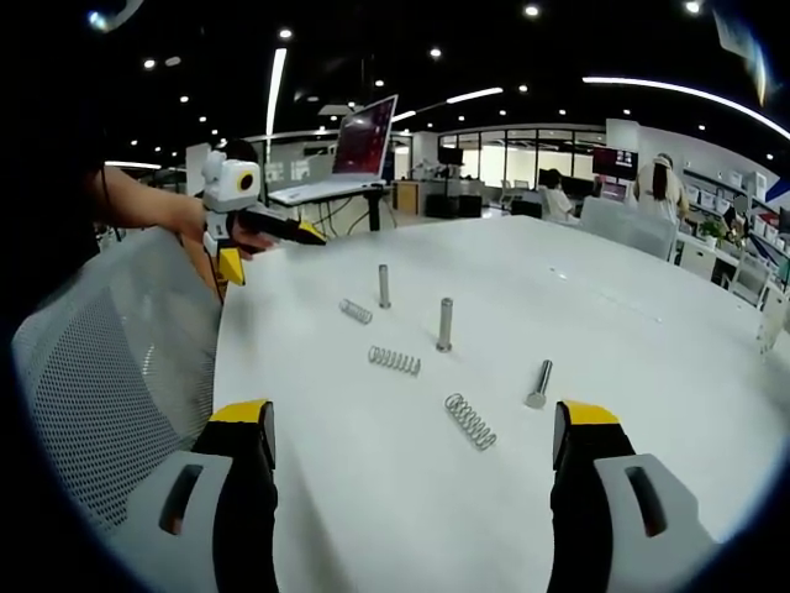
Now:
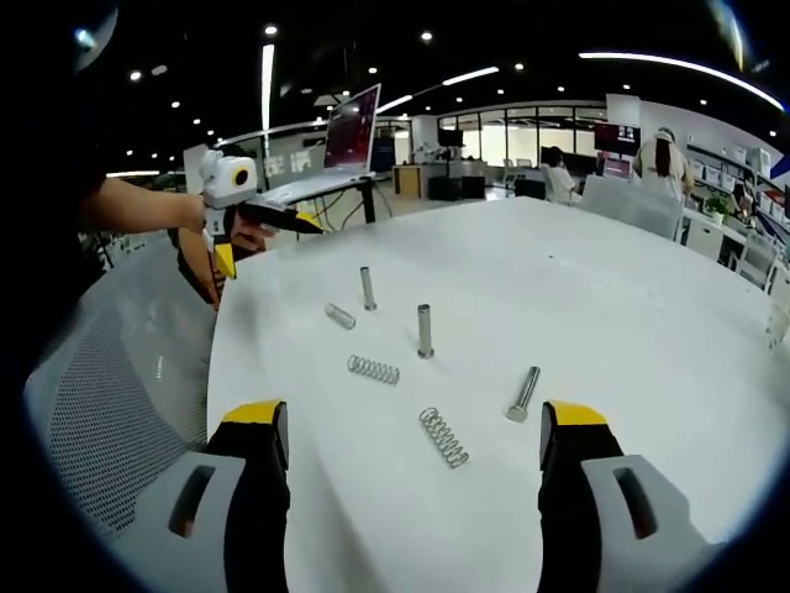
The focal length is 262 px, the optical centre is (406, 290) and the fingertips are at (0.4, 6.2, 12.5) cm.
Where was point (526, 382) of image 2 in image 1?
[542, 372]
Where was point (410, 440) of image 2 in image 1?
[433, 426]
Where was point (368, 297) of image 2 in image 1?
[383, 295]
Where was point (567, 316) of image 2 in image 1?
[571, 321]
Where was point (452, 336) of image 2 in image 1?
[468, 333]
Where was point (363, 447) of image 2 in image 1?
[389, 433]
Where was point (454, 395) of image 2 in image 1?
[475, 384]
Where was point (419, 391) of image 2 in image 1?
[439, 380]
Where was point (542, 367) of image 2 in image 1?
[553, 361]
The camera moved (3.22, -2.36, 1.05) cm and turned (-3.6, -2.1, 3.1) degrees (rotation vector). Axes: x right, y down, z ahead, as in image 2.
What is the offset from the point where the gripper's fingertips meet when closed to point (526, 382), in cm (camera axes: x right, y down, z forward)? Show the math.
Same point in image 1: (542, 372)
Lens distortion: large, but it has little effect on this depth
Without the rotation = (542, 372) rotated by (3.6, 2.1, -3.1) degrees = (556, 348)
Shift in y = 348 − 382 = -34 px
Pixels from centre = 348 − 290 = 58 px
Depth = (focal length × move down − pixels from centre × move ahead) ÷ shift = (262 × (-2.36) − 58 × 1.05) ÷ (-34) = (-618.32 − 60.9) ÷ (-34) = -679.22 ÷ (-34) = 20.0 cm
Right of the camera ≈ 10.4 cm
Down from the camera ≈ 8.0 cm
Offset = (right, down, depth) − fingertips = (10.4, 8.0, 20.0) − (0.4, 6.2, 12.5) = (10.0, 1.8, 7.5) cm
If I closed now, would that point be between the fingertips? no
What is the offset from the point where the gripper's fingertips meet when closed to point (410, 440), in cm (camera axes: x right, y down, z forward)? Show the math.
Same point in image 1: (433, 426)
Lens distortion: too large to triangulate
Depth ≈ 17.6 cm
Right of the camera ≈ 0.3 cm
Down from the camera ≈ 11.5 cm
Offset = (right, down, depth) − fingertips = (0.3, 11.5, 17.6) − (0.4, 6.2, 12.5) = (-0.1, 5.3, 5.1) cm
If I closed now, would that point be between the fingertips? no
